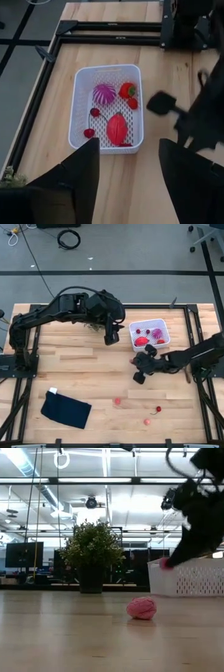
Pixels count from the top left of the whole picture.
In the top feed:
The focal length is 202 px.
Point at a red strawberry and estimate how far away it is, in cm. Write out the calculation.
Location: (117, 128)
Edge pixels: (110, 118), (123, 140)
Size in pixels = √((123 − 110)² + (140 − 118)²) = 26 px
Actual size ≈ 5.6 cm
Depth = focal length × actual size / size in pixels = 202 × 5.6 / 26 = 43.5 cm
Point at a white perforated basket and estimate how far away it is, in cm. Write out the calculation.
Location: (77, 106)
Edge pixels: (106, 65), (106, 153)
Size in pixels = 153 − 65 = 88 px
Actual size ≈ 20.3 cm
Depth = focal length × actual size / size in pixels = 202 × 20.3 / 88 = 46.6 cm
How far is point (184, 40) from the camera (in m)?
0.537
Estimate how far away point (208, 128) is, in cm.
28.0
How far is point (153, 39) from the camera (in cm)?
56.7
